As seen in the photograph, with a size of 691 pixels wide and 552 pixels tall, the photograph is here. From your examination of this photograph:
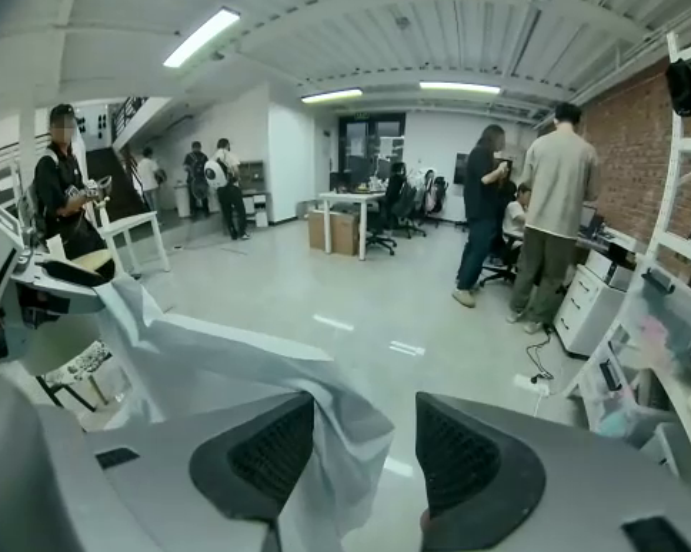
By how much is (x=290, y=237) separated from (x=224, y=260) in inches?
44.99

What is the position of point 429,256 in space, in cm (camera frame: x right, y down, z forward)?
(110.2, -27.6, 272.2)

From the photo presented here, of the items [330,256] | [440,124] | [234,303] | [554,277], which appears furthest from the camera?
[440,124]

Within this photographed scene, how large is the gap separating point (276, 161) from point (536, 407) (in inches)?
191.66

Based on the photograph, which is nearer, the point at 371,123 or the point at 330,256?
the point at 330,256

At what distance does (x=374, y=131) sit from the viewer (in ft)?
16.023

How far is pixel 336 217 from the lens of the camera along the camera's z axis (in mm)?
2586

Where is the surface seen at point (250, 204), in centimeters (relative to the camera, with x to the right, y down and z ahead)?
(-171.0, -128.8, 368.7)

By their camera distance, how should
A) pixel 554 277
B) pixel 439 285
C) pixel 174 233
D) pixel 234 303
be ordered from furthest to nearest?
pixel 174 233 > pixel 439 285 > pixel 234 303 > pixel 554 277

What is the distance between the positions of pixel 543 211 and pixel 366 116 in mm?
5240

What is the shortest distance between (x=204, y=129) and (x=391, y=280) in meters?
5.196

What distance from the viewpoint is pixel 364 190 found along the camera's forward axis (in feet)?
9.626

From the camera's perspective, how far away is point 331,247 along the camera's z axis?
277.7 centimetres

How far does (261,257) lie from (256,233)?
1.284 m

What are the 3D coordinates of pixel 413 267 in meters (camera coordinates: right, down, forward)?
(0.770, -0.104, 2.377)

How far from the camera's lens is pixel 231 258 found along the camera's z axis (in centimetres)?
265.2

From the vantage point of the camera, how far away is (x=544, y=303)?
1.225 meters

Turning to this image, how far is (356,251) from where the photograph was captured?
270.4cm

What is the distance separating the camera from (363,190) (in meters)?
2.904

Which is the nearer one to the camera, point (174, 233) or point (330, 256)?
point (330, 256)

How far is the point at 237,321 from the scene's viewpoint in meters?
1.503

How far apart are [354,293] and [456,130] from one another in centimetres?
453.3

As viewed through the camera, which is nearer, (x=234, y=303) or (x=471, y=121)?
(x=234, y=303)
